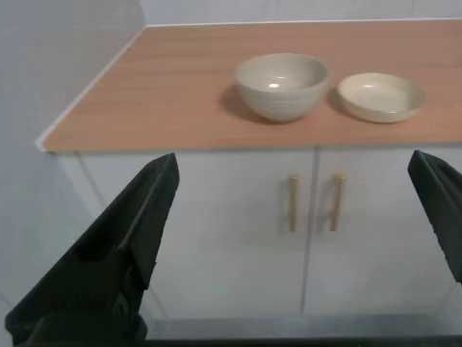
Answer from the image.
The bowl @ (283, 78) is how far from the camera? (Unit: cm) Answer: 52.8
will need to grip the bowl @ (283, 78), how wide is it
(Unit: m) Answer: 0.121
